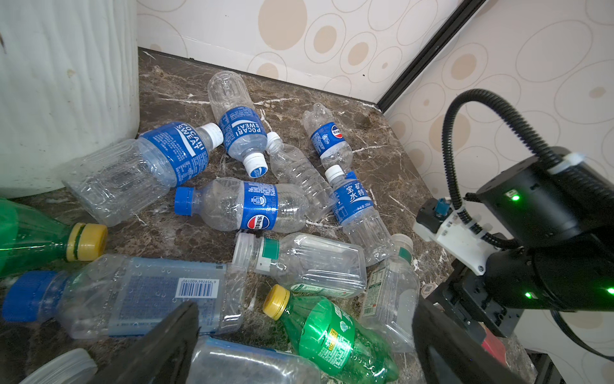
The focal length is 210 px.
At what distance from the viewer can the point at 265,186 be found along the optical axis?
0.27 meters

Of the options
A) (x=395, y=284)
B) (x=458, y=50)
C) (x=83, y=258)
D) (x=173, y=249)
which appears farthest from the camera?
(x=458, y=50)

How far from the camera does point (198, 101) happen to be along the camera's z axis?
0.36 m

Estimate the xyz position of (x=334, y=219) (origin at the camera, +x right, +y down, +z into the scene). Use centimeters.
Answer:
(5.3, 4.5, 37.5)

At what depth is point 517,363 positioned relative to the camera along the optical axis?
1.355 feet

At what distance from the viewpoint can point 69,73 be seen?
6.02 inches

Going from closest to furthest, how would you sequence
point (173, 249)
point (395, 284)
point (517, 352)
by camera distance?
point (173, 249) → point (395, 284) → point (517, 352)

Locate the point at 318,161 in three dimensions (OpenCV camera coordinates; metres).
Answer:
(0.027, -0.058, 0.428)

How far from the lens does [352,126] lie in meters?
0.56

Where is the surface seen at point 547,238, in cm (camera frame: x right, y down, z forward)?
(20.5, 3.6, 18.0)

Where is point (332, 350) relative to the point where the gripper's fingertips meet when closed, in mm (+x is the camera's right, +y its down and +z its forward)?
(28, 96, 120)

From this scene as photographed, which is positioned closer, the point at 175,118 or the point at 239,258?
the point at 239,258

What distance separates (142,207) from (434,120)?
2.337ft

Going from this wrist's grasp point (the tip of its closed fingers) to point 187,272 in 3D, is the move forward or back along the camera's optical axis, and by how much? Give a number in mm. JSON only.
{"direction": "forward", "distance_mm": 94}

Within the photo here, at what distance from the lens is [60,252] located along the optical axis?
174mm

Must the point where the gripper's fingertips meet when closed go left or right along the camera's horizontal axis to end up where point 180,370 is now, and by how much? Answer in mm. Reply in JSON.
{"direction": "left", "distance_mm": 46}

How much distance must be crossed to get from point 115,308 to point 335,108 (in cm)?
54.3

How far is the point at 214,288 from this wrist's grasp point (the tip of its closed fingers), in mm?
128

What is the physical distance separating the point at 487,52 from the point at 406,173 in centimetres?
32.5

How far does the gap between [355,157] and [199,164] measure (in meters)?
0.34

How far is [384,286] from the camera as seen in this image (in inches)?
11.43

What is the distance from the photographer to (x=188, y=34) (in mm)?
401

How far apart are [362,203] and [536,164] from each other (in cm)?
18.9

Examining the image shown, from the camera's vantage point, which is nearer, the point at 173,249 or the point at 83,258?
the point at 83,258

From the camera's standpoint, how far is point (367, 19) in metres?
0.49

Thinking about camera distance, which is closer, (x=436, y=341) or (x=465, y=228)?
(x=436, y=341)

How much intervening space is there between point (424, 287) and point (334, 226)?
0.20 metres
